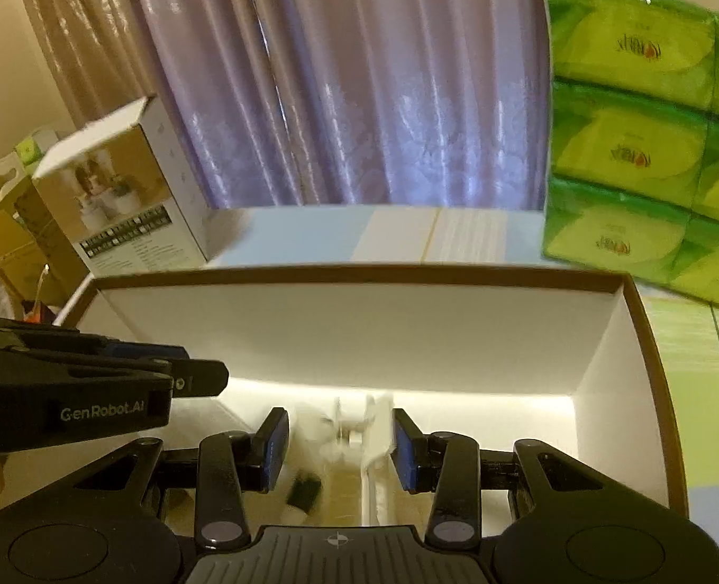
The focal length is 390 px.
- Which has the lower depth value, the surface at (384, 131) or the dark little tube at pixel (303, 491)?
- the dark little tube at pixel (303, 491)
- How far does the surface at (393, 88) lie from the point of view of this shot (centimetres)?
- 110.9 cm
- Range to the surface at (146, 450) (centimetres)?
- 7.8 cm
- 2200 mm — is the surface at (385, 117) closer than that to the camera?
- yes
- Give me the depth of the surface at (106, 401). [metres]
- 0.100 m
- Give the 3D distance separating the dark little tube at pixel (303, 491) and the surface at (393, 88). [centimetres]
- 117.2 cm
